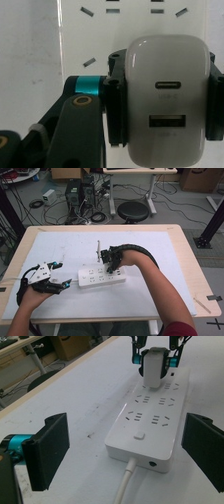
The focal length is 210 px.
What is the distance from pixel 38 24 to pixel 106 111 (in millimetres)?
97

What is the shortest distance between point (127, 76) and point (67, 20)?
5.7cm

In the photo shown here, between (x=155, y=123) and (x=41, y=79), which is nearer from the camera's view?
(x=155, y=123)

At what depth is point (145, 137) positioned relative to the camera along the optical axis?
0.298 ft

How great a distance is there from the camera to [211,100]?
0.080 meters

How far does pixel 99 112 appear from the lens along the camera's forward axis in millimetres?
69

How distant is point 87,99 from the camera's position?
76 millimetres

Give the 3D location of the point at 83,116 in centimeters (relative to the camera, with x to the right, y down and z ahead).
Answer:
(-0.8, 1.0, 6.7)

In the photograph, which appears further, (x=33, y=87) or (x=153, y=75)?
(x=33, y=87)

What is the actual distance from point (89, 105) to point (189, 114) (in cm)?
4.2

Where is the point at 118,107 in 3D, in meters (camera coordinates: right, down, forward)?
(0.003, 0.009, 0.083)

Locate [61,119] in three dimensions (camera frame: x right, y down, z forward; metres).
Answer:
(-0.015, 0.010, 0.066)

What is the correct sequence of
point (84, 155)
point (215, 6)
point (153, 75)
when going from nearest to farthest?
point (84, 155), point (153, 75), point (215, 6)

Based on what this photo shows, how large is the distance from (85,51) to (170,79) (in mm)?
60

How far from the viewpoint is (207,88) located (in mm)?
83

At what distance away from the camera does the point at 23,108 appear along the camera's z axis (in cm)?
16.5

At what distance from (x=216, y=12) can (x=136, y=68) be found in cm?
10.0

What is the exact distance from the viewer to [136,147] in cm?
9.3

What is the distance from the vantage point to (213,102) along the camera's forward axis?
79mm

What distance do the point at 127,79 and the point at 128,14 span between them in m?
0.050

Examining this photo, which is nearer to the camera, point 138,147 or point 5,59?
point 138,147

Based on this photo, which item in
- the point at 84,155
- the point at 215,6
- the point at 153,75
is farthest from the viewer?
the point at 215,6

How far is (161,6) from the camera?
0.118 m
